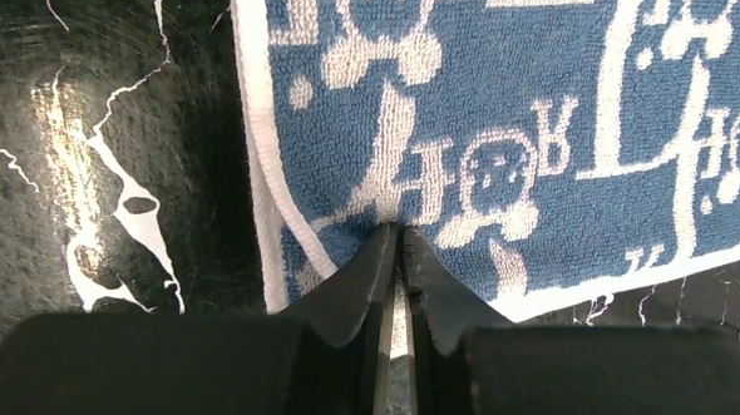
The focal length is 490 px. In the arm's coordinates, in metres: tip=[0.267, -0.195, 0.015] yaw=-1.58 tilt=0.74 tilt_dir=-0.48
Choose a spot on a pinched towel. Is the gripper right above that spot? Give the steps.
Pinched towel: at (539, 68)
Going straight down, the gripper lands at: (397, 242)
Gap right in the picture ≈ 0.039 m
Gap up in the picture ≈ 0.052 m
Picture right, in the arm's axes = (cos(yaw), sin(yaw)) = (cos(-1.58), sin(-1.58)) = (-0.009, -1.000)
Picture up, in the arm's axes = (-sin(yaw), cos(yaw)) = (1.000, -0.009)
Move = gap right · picture right + gap up · picture up = 0.039 · (-0.009, -1.000) + 0.052 · (1.000, -0.009) = (0.052, -0.039) m
Target = tip + move = (0.267, -0.195) + (0.052, -0.039) = (0.319, -0.234) m
Distance to move = √(0.052² + (-0.039)²) = 0.065 m
Lined up (within 0.02 m)? 0.065 ≥ 0.02, so no
